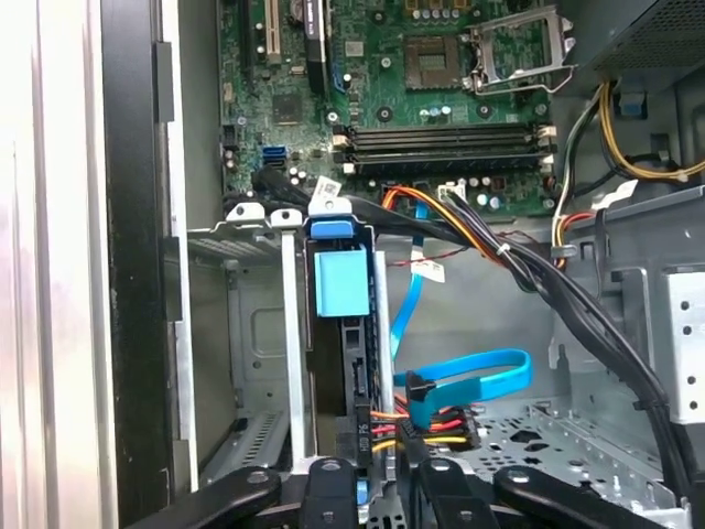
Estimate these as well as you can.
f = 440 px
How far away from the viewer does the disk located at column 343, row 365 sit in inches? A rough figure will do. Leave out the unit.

7

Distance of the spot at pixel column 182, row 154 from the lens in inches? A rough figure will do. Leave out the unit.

7

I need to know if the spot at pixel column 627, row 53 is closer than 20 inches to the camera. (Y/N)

Y

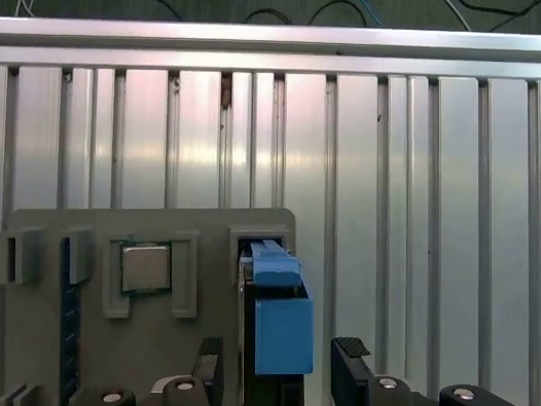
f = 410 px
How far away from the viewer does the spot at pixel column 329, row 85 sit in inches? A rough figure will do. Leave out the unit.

13

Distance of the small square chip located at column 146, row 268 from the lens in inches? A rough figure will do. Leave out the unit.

11

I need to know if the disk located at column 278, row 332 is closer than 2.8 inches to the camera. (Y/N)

N

